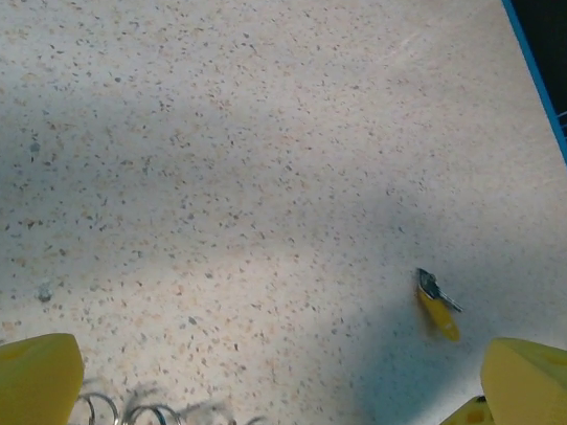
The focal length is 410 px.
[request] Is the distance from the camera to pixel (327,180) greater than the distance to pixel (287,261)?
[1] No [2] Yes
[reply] [2]
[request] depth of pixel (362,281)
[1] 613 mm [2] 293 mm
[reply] [2]
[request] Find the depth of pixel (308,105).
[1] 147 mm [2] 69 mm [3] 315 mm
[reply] [3]
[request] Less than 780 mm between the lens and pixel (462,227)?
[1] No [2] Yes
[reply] [2]
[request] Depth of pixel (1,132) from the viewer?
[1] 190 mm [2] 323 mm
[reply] [1]
